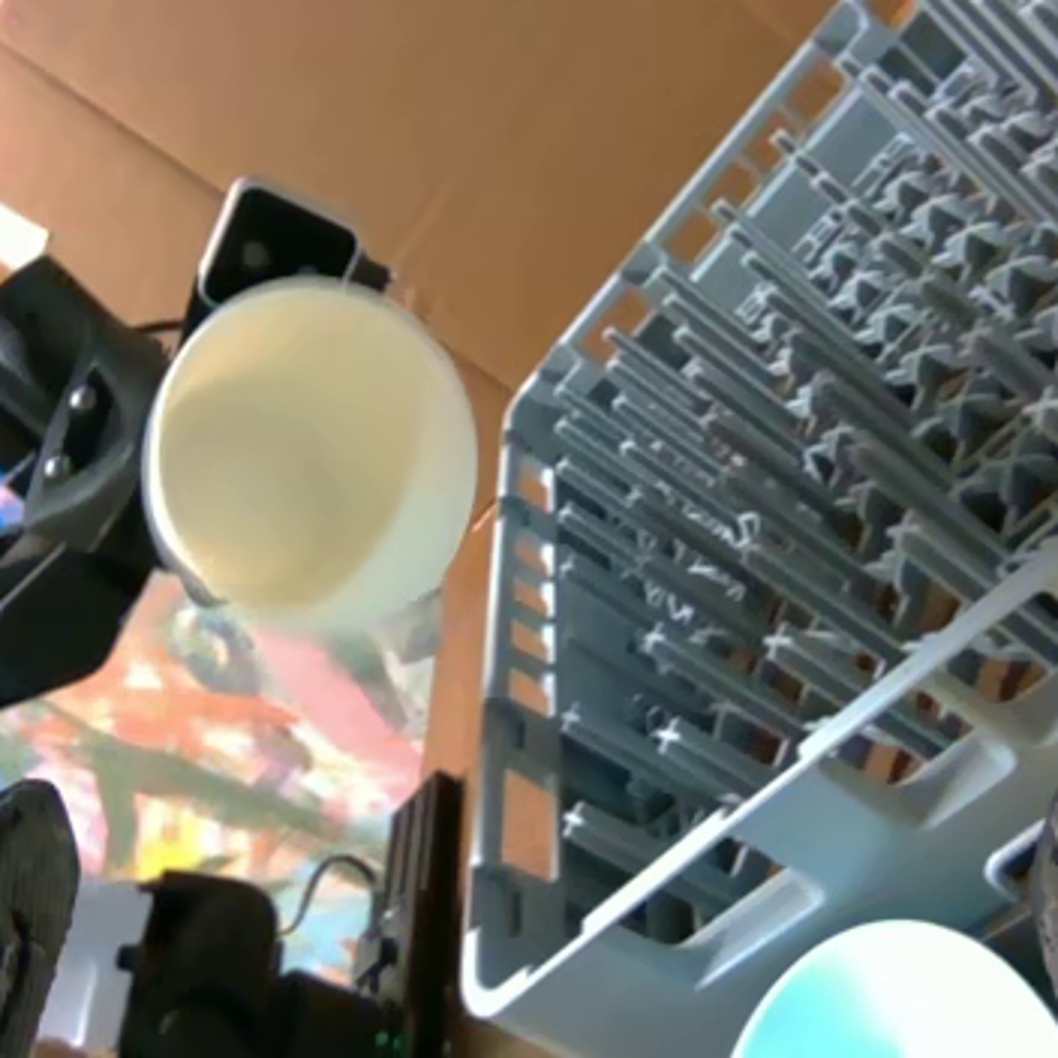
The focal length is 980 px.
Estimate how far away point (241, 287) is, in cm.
30.9
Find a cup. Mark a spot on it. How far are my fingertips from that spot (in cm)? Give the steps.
Where the fingertips would meet: pixel (539, 870), depth: about 9.5 cm
Cup: pixel (314, 437), depth: about 25.2 cm
Ahead = object depth - fingertip depth = 25.2 - 9.5 = 15.7 cm
Right of the fingertips: about -5.9 cm
Down from the fingertips: about -5.4 cm
Total distance = sqrt(ahead^2 + right^2 + down^2) = sqrt(15.7^2 + (-5.9)^2 + (-5.4)^2) = 17.6 cm
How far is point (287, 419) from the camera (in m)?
0.252
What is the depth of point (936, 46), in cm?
59.6
